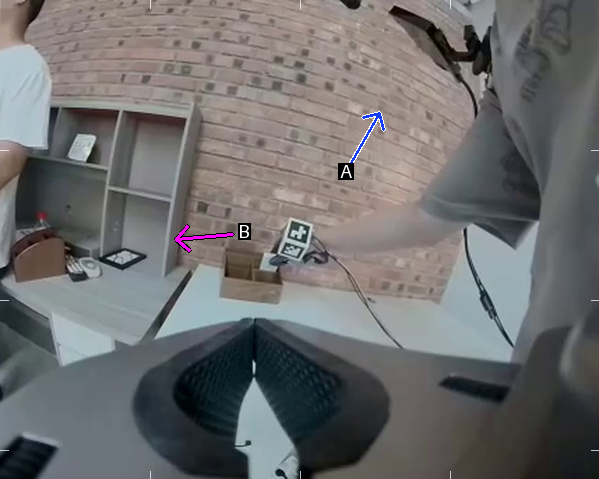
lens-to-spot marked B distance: 695 millimetres
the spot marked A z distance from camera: 811 millimetres
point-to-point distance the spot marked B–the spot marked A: 974 millimetres
